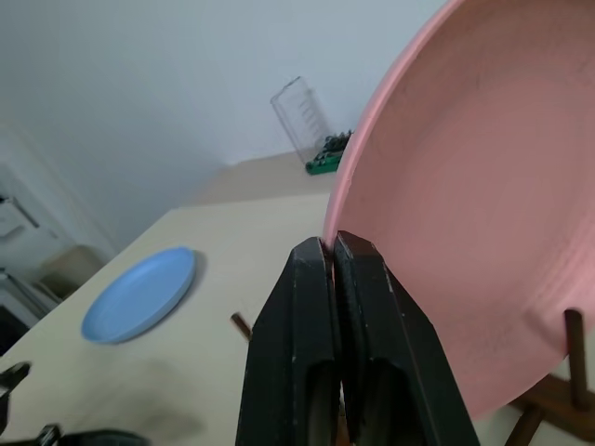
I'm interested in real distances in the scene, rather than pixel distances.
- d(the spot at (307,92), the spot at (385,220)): 728mm
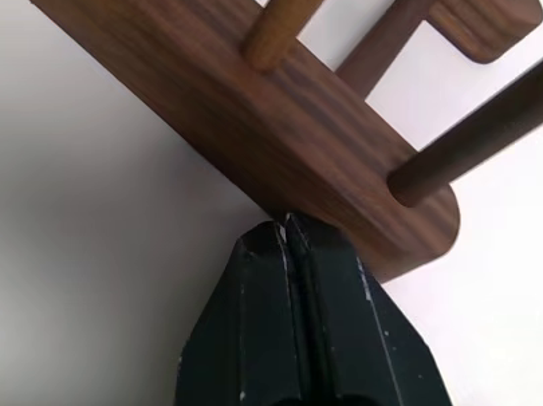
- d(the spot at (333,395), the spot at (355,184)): 44mm
